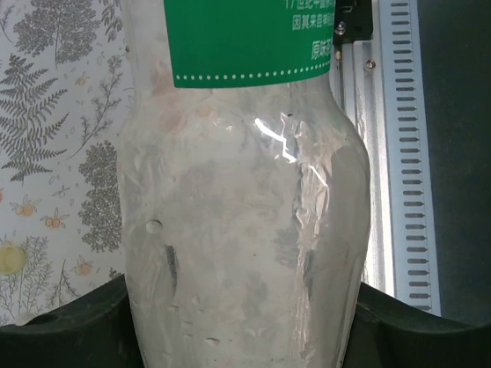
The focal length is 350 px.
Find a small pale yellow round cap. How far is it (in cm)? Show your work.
Location: (9, 259)
Edge pixels: (5, 274), (12, 245)
Size in pixels = sqrt((12 - 5)^2 + (274 - 245)^2) = 30 px
True size: about 3.1 cm
Depth = focal length * true size / size in pixels = 350 * 3.1 / 30 = 36.2 cm
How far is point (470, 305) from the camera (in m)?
0.32
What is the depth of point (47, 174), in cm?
37.8
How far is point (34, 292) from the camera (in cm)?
35.7
